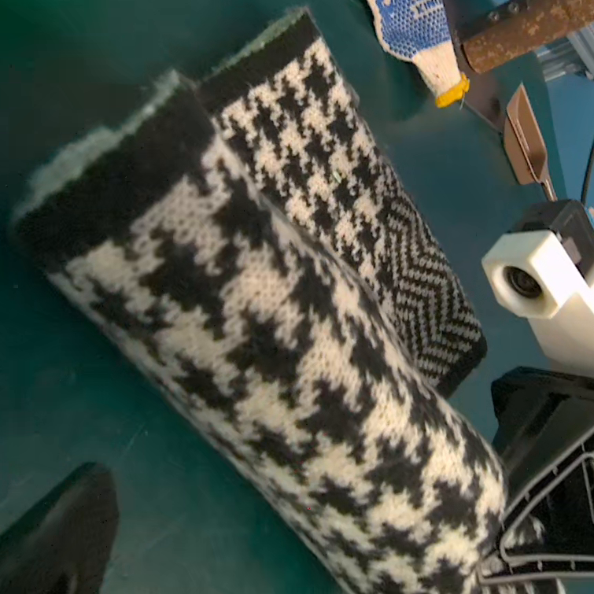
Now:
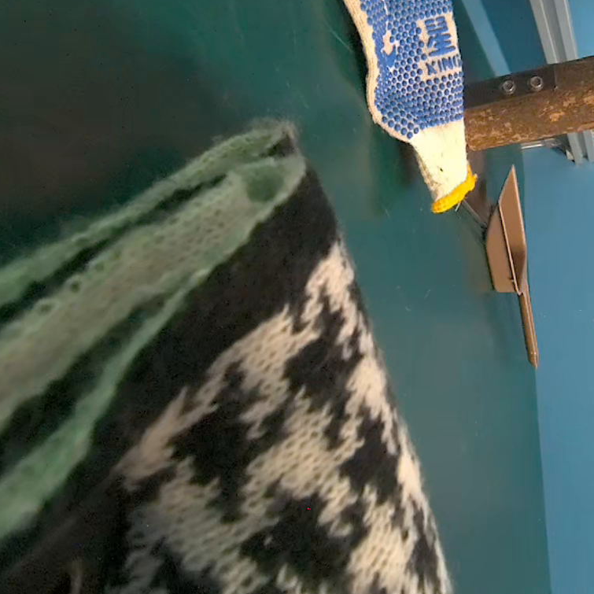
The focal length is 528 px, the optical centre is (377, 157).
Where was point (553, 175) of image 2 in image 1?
[578, 95]
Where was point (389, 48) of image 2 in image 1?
[388, 1]
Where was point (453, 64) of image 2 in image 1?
[435, 3]
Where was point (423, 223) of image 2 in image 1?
[437, 118]
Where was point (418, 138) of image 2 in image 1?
[417, 57]
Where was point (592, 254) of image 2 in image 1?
out of view
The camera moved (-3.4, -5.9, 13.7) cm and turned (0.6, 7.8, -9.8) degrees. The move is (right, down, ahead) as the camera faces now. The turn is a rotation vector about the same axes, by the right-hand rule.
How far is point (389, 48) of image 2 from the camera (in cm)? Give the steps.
Same point in image 1: (388, 1)
Lens distortion: small, but non-square pixels can throw off triangulation
Depth by eye: about 26.9 cm
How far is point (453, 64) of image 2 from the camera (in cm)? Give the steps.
Same point in image 1: (435, 3)
Lens distortion: small, but non-square pixels can throw off triangulation
Depth by eye: about 29.1 cm
